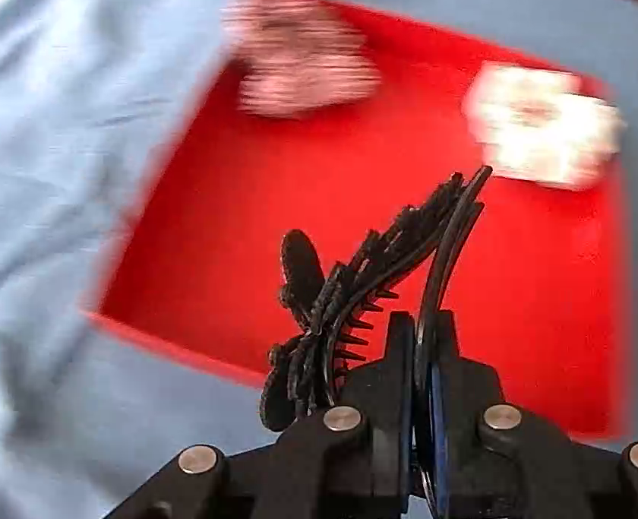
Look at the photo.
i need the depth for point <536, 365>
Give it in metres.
0.212 m or so.

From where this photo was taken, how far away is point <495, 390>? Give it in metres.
About 0.086 m.

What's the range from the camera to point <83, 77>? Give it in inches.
Looks like 11.1 in.

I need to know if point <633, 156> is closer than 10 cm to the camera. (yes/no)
no

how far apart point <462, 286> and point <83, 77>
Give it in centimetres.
Roughly 28.3 cm.

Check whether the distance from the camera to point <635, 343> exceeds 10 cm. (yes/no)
yes

